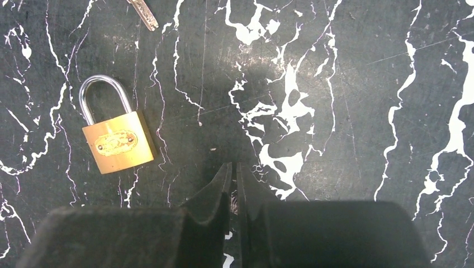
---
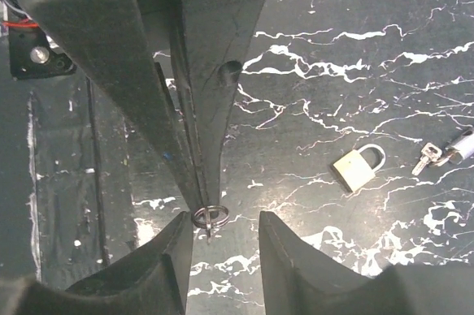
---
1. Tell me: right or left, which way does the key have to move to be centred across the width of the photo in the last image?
Left.
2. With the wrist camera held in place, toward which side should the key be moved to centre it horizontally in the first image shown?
Right.
